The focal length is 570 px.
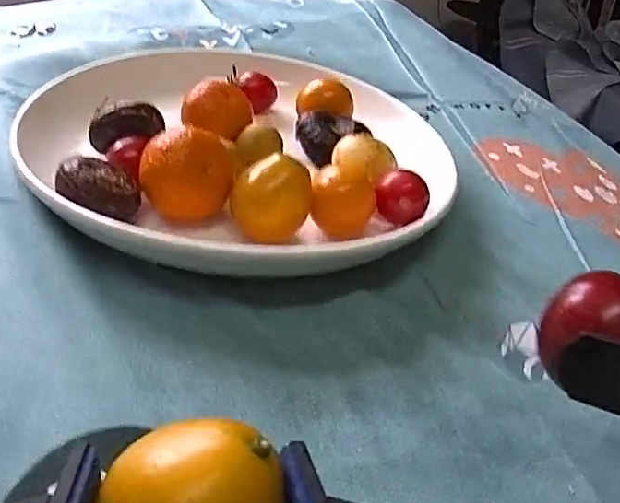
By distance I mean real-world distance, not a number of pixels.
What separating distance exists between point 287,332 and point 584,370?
134mm

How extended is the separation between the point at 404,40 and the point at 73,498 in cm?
58.4

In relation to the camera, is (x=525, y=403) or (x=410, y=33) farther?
(x=410, y=33)

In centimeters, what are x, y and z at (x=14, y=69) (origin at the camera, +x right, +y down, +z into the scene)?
(-22.5, -15.1, 38.8)

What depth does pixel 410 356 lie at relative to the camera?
243 mm

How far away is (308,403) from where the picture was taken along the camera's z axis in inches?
8.41

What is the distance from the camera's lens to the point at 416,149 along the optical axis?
1.188ft

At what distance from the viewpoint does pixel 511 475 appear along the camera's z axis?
20.2 cm

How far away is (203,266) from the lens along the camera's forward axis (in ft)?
0.769

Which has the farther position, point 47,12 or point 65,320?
point 47,12

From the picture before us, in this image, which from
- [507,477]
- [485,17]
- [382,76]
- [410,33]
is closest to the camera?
[507,477]

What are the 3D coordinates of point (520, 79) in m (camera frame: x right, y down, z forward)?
(0.453, -0.361, 1.099)

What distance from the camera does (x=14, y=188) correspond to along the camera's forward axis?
11.07 inches

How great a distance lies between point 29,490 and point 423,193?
8.96 inches

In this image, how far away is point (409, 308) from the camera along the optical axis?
26.8 centimetres

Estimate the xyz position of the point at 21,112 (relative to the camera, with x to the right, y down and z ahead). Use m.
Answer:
(-0.163, -0.085, 0.293)

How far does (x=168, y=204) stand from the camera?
26.1cm

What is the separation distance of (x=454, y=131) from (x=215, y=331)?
0.277 metres

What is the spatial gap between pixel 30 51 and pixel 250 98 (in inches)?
8.66

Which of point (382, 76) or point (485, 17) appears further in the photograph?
point (485, 17)

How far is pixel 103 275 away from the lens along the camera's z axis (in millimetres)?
245

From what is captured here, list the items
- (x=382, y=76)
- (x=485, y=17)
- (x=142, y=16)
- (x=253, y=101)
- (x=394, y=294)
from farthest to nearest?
1. (x=485, y=17)
2. (x=142, y=16)
3. (x=382, y=76)
4. (x=253, y=101)
5. (x=394, y=294)
